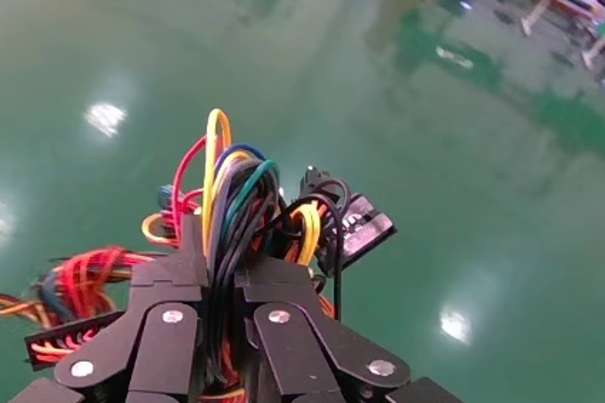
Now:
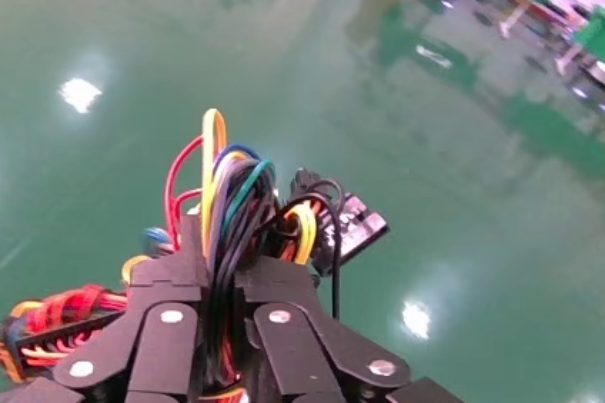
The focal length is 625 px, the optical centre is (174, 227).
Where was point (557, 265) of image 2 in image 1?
[596, 259]
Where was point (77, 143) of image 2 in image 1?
[103, 163]
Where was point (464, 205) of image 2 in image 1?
[495, 203]
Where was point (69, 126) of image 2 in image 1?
[94, 147]
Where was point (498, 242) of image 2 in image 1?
[533, 239]
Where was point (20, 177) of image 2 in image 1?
[50, 197]
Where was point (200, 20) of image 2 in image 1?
[218, 37]
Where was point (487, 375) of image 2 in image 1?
[528, 373]
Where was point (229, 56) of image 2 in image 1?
[248, 70]
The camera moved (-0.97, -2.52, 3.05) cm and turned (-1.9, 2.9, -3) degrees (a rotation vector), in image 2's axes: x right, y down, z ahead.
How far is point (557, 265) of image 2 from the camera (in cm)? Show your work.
In image 1: (596, 259)
Lens distortion: small
Without the rotation = (596, 259) rotated by (1.9, -2.9, 3) degrees = (549, 258)
Shift in x = 549 - 557 = -8 px, too small to triangulate
Depth ≈ 257.9 cm
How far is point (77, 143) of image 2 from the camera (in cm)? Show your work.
In image 1: (103, 163)
Lens distortion: small
Without the rotation = (103, 163) rotated by (1.9, -2.9, 3) degrees = (74, 137)
Shift in y = 137 - 143 = -6 px, too small to triangulate
Depth ≈ 176.7 cm
